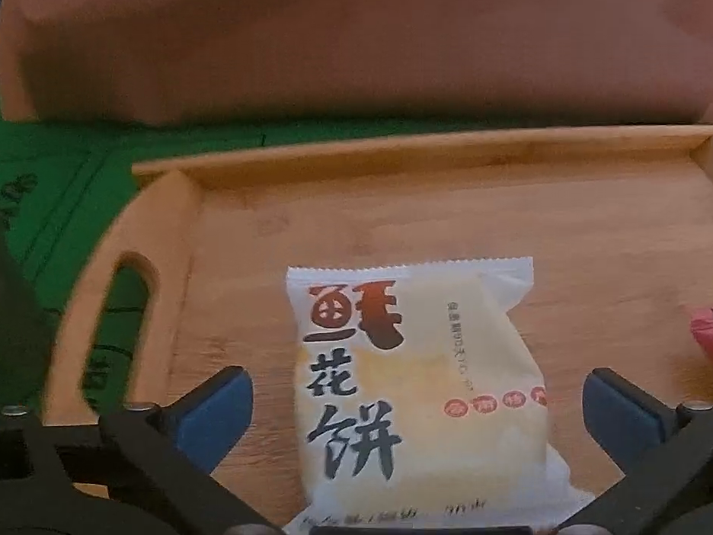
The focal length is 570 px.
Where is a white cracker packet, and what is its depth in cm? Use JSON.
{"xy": [417, 386], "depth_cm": 17.5}
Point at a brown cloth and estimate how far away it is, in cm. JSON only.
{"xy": [557, 11], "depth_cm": 40.4}
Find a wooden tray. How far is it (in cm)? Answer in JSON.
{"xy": [642, 228], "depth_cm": 27.9}
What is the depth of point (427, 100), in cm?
36.7
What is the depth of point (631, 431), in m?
0.113
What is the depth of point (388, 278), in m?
0.205
